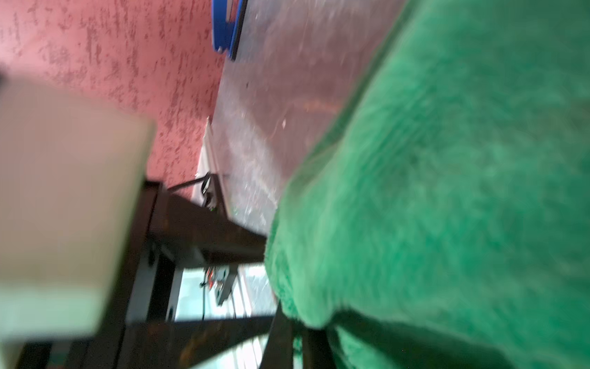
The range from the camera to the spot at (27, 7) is 378 millimeters.
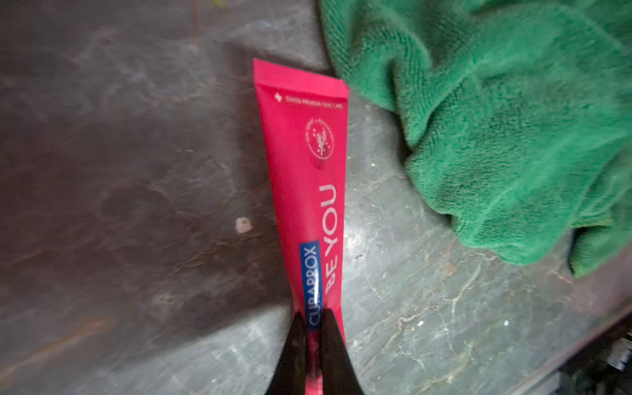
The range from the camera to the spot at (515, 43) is 87 millimeters.
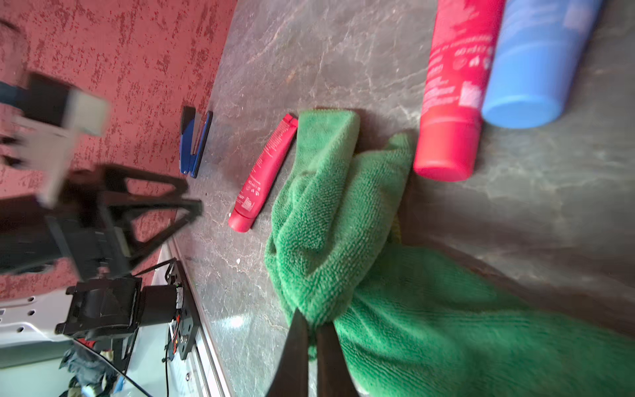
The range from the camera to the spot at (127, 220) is 190 millimeters.
